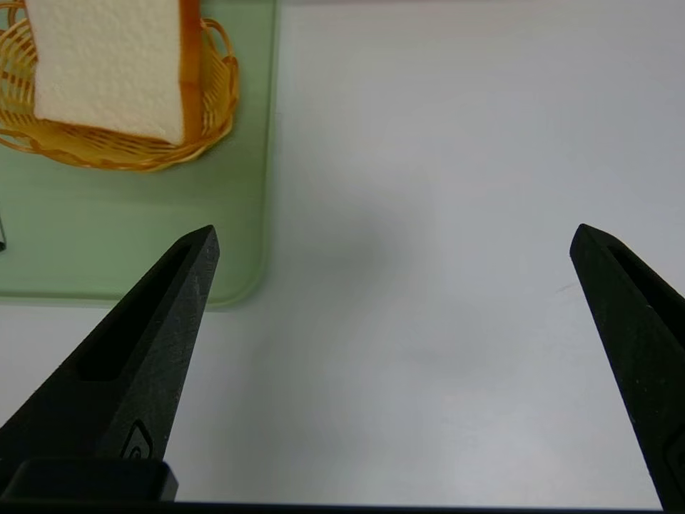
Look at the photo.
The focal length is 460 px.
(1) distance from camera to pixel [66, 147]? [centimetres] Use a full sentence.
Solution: By my estimate, pixel [66, 147] is 29.7 cm from the camera.
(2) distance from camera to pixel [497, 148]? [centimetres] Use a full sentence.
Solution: By my estimate, pixel [497, 148] is 31.3 cm from the camera.
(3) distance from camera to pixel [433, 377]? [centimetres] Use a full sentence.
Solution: By my estimate, pixel [433, 377] is 29.7 cm from the camera.
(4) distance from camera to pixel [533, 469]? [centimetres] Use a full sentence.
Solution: By my estimate, pixel [533, 469] is 28.3 cm from the camera.
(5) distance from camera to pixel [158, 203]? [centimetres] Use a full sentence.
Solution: By my estimate, pixel [158, 203] is 32.9 cm from the camera.
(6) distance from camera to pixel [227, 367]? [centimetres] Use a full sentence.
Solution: By my estimate, pixel [227, 367] is 31.1 cm from the camera.
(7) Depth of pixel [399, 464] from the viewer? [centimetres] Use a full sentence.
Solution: The depth of pixel [399, 464] is 29.2 cm.
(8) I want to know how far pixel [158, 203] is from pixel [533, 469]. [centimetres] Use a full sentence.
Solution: The distance separating pixel [158, 203] and pixel [533, 469] is roughly 30.5 cm.
